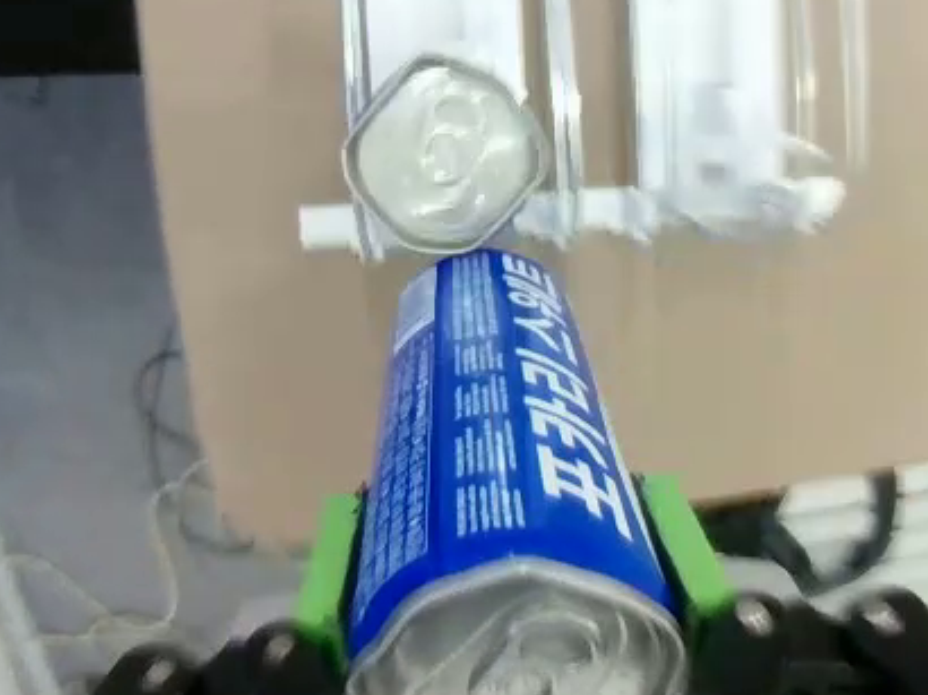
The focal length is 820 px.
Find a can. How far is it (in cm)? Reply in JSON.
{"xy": [519, 666], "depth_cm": 10.6}
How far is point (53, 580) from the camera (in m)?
1.372
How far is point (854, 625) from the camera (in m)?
0.097
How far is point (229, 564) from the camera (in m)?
1.376
